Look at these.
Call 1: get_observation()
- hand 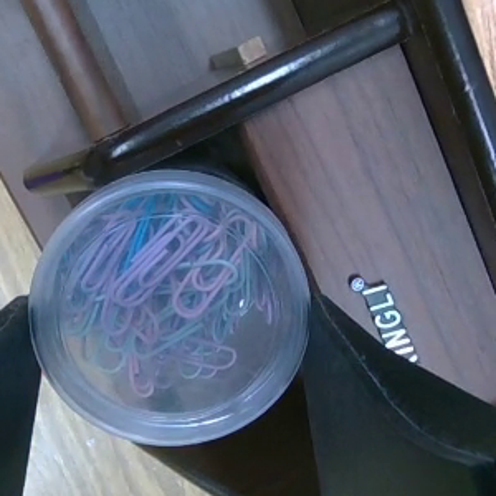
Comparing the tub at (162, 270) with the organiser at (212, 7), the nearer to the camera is the tub.
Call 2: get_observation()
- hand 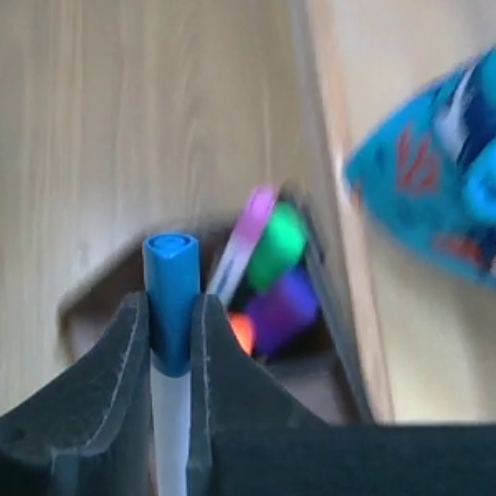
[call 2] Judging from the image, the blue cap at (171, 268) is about 0.031 m long.
